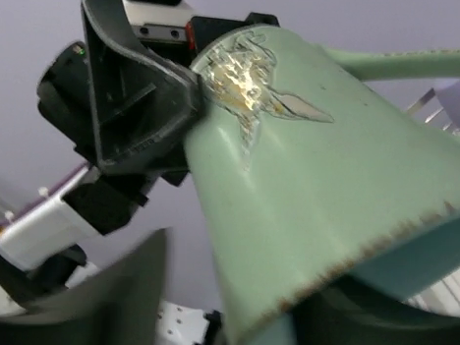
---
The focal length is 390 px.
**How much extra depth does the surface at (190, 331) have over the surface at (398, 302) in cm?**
approx. 43.2 centimetres

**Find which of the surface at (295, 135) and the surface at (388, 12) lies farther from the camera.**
the surface at (388, 12)

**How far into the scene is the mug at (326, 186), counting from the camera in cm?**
approx. 9.5 centimetres

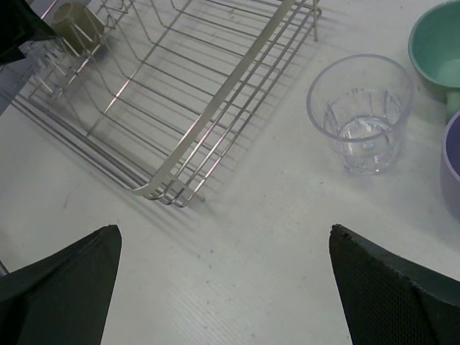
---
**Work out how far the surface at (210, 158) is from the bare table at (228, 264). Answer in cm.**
approx. 12.7 centimetres

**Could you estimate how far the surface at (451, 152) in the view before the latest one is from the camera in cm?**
approx. 10.0 centimetres

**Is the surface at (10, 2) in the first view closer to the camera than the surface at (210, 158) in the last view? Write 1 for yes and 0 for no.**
0

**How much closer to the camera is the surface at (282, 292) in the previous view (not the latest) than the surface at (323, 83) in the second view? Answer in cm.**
25.7 centimetres

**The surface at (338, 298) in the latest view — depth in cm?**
approx. 34.0 centimetres

